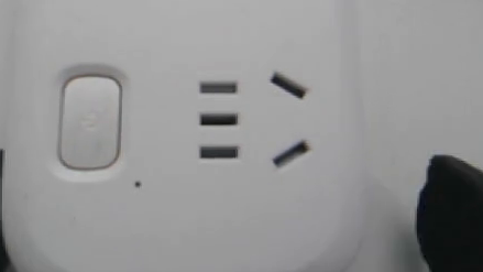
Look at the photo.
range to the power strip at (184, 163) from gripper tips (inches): 1.3
